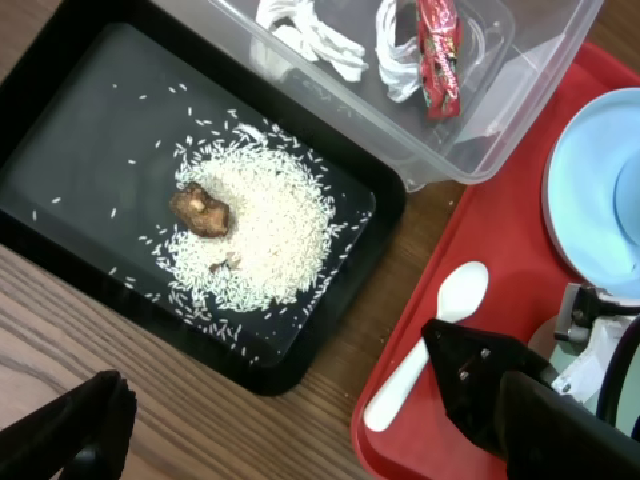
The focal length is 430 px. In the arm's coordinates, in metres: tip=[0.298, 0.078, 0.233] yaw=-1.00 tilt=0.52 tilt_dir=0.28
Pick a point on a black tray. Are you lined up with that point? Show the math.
Black tray: at (62, 127)
Going straight down, the gripper lands at: (262, 295)
Error right in the image ≈ -0.147 m
Error up in the image ≈ 0.123 m
Image right, in the arm's axes = (cos(yaw), sin(yaw)) = (cos(-1.00), sin(-1.00)) = (0.540, -0.841)
Image up, in the arm's axes = (-sin(yaw), cos(yaw)) = (0.841, 0.540)
Move = error right * image right + error up * image up = -0.147 * (0.540, -0.841) + 0.123 * (0.841, 0.540) = (0.024, 0.190) m
Target = tip + move = (0.298, 0.078) + (0.024, 0.190) = (0.322, 0.268) m
Distance to move = sqrt(0.024^2 + 0.190^2) = 0.192 m
Lined up (within 0.02 m)? 0.192 >= 0.02, so no
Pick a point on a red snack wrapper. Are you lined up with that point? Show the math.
Red snack wrapper: at (440, 24)
Going straight down, the gripper lands at: (262, 295)
Error right in the image ≈ 0.129 m
Error up in the image ≈ 0.207 m
Image right, in the arm's axes = (cos(yaw), sin(yaw)) = (cos(-1.00), sin(-1.00)) = (0.540, -0.841)
Image up, in the arm's axes = (-sin(yaw), cos(yaw)) = (0.841, 0.540)
Move = error right * image right + error up * image up = 0.129 * (0.540, -0.841) + 0.207 * (0.841, 0.540) = (0.244, 0.003) m
Target = tip + move = (0.298, 0.078) + (0.244, 0.003) = (0.542, 0.081) m
Distance to move = sqrt(0.244^2 + 0.003^2) = 0.244 m
Lined up (within 0.02 m)? 0.244 >= 0.02, so no
